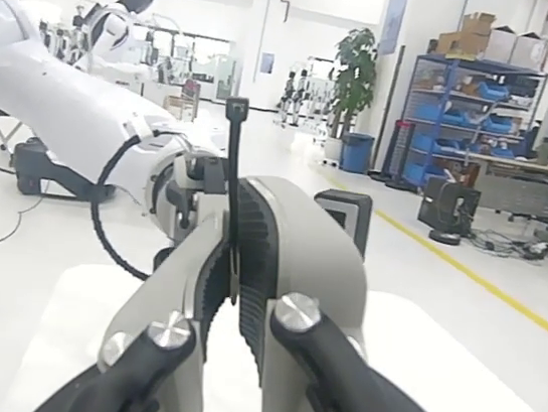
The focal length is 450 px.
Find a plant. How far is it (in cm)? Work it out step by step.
Position in the image: (356, 61)
Edges: (350, 127), (359, 29)
Span in the image = sqrt((359 - 350)**2 + (127 - 29)**2) = 98 px
True span ~ 122.0 cm
Depth = focal length * true span / span in the image = 450 * 122.0 / 98 = 560.2 cm
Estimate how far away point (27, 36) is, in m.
0.491
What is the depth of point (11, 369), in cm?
143.3
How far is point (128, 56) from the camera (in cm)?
304.1
